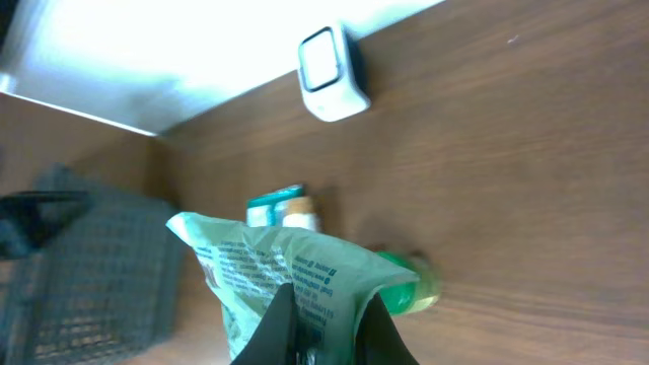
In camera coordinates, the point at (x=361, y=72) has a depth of 53 cm.
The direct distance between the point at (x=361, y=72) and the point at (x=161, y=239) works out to 59 cm.
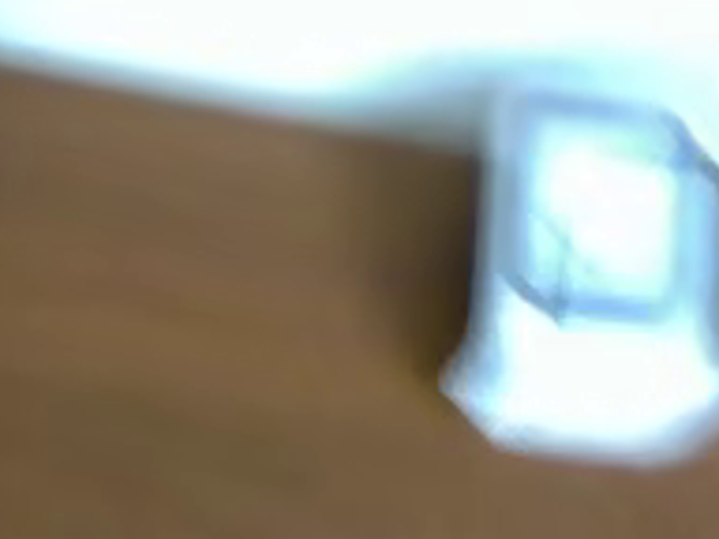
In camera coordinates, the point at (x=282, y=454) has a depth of 53 cm.
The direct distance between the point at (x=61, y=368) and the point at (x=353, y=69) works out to 19 cm.
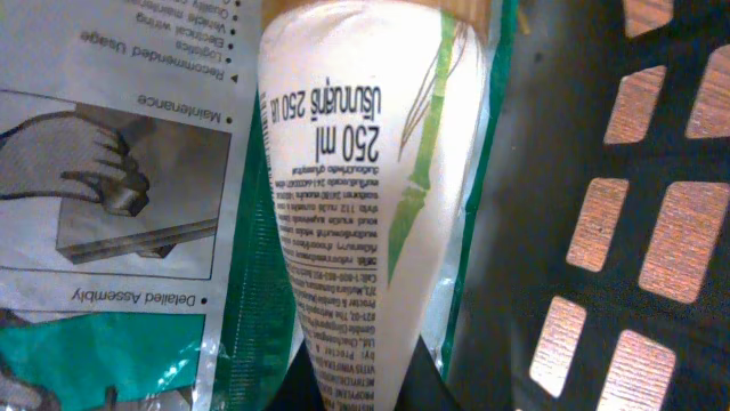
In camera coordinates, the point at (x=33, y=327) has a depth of 7 cm.
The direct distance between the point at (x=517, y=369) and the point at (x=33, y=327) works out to 12 cm.
